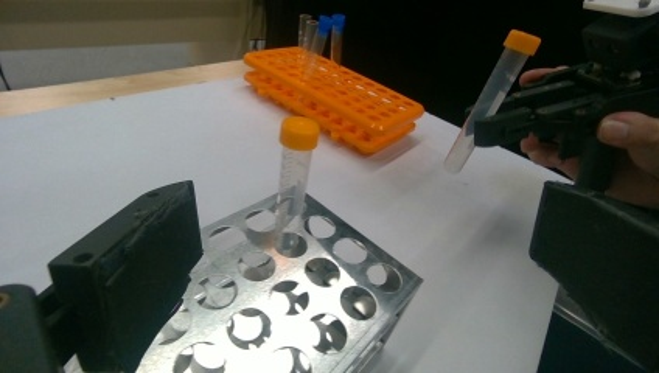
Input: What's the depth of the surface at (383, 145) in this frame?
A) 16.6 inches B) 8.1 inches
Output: A)
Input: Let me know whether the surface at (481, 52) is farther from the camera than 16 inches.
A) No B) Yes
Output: B)
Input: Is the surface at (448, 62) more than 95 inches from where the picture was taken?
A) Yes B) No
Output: B)
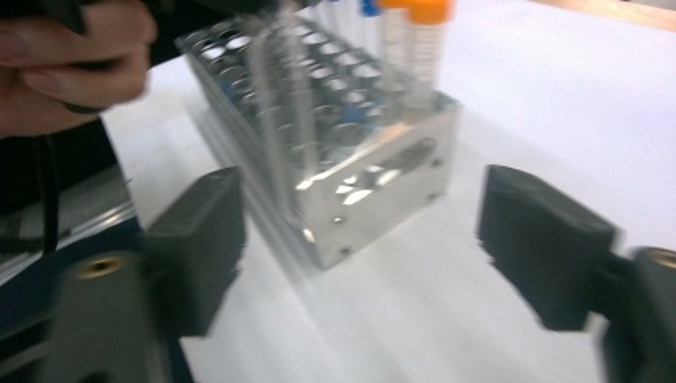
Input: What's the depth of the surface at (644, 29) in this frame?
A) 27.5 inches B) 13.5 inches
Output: B)
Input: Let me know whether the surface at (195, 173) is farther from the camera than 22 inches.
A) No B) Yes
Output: A)
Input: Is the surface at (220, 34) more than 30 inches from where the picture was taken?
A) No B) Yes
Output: A)
